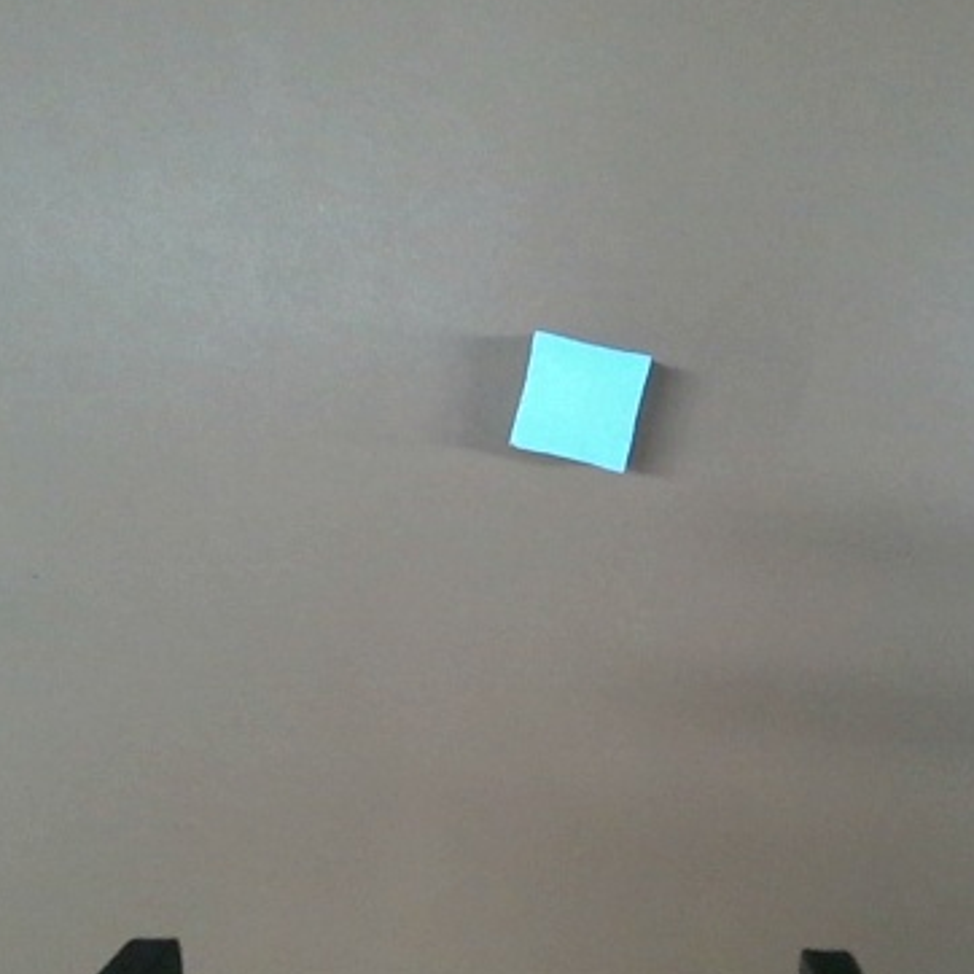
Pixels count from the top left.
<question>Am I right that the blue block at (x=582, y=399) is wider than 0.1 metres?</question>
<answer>No.</answer>
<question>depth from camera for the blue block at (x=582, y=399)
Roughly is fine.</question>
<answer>Roughly 52 centimetres.</answer>
